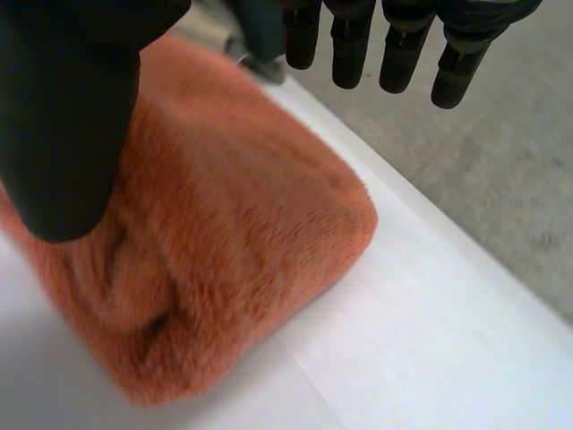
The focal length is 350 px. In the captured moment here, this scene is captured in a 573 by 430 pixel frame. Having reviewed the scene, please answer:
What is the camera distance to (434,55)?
0.608 meters
